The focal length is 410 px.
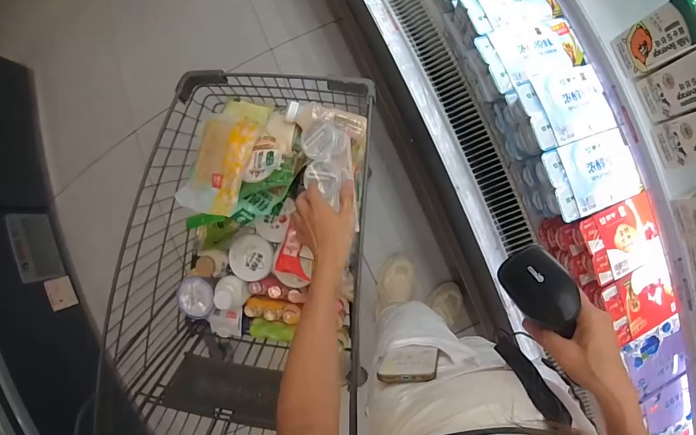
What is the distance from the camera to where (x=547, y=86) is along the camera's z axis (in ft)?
2.042

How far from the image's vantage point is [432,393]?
0.433 metres

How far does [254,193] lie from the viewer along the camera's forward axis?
750mm

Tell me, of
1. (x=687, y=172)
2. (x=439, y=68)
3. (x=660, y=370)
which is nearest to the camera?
(x=687, y=172)

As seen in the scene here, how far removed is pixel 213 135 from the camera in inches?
30.96

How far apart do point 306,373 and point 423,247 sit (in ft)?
3.192

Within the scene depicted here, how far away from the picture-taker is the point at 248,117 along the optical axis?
76.6 centimetres

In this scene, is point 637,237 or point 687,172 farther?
point 637,237

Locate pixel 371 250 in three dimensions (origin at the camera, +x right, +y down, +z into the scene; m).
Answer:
(0.081, 0.112, 1.385)

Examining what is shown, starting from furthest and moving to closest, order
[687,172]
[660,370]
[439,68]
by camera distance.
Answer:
[439,68] > [660,370] > [687,172]

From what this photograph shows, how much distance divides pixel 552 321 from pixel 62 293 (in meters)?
1.616

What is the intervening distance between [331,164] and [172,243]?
38.0 centimetres

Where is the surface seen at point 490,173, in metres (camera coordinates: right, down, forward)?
(0.328, -0.109, 0.907)

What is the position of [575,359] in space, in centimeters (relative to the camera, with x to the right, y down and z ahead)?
(21.2, 13.0, 31.9)

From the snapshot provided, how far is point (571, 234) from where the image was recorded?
664 mm

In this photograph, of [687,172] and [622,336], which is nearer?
[687,172]

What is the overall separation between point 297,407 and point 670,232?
632 mm

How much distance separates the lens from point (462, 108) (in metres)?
0.896

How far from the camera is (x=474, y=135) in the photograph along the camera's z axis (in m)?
0.902

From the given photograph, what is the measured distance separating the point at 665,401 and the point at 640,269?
0.305 metres

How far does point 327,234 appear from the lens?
0.546m

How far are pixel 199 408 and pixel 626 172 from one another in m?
0.903
